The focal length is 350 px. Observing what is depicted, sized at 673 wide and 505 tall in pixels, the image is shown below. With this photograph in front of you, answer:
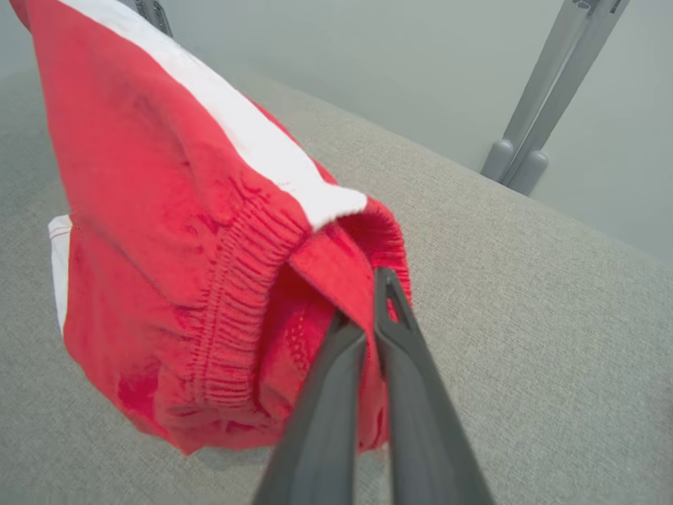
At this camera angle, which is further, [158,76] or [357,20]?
[357,20]

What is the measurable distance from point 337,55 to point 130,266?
0.72m

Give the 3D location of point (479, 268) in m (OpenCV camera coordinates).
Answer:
(0.124, 0.014, 0.294)

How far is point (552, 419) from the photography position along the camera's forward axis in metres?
0.22

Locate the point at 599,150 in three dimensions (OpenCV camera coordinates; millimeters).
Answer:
(433, -169, 536)

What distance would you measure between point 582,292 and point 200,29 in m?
1.04

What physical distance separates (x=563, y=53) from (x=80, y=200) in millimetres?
618

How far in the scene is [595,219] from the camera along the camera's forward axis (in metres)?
0.61

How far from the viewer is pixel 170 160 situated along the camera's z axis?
115 millimetres

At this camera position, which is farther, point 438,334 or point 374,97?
point 374,97

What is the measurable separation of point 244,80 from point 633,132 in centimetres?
58.1

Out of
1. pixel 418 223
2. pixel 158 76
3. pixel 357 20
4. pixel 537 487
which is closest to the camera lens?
pixel 158 76

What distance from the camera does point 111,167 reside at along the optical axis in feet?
0.41

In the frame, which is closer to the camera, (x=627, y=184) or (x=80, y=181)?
(x=80, y=181)

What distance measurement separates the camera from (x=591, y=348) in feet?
0.84

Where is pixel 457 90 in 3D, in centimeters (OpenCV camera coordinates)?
(21.8, -29.5, 61.0)

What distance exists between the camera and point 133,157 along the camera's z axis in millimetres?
120

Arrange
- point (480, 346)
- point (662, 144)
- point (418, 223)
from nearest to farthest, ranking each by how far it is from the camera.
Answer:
point (480, 346), point (418, 223), point (662, 144)

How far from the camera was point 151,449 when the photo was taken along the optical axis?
0.22 m

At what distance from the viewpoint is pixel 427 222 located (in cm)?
32.2

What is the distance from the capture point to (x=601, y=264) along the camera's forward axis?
1.017 ft

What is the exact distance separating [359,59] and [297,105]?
332 millimetres

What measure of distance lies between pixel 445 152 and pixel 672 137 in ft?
1.20
